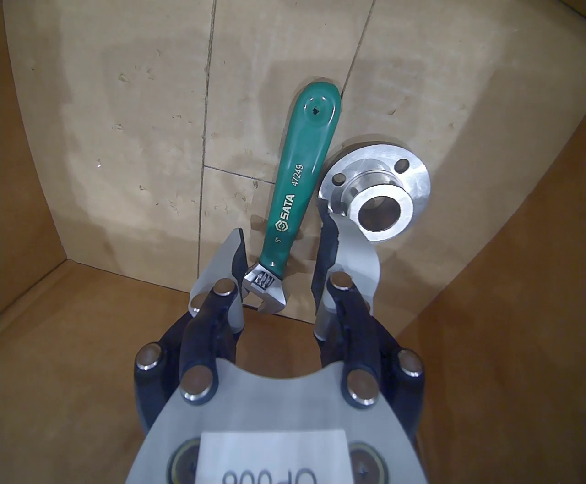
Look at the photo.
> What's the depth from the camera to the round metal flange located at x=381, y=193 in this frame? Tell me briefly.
About 10.3 cm from the camera.
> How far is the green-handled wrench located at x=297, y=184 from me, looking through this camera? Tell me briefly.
11.4 cm from the camera.
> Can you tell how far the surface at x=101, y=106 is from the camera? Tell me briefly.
Maybe 10.9 cm.
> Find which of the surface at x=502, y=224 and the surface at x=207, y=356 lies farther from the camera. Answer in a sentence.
The surface at x=502, y=224 is farther.
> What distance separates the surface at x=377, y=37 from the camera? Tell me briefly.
Around 8.1 cm.
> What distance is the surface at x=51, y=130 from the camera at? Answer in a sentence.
I'd estimate 11.9 cm.
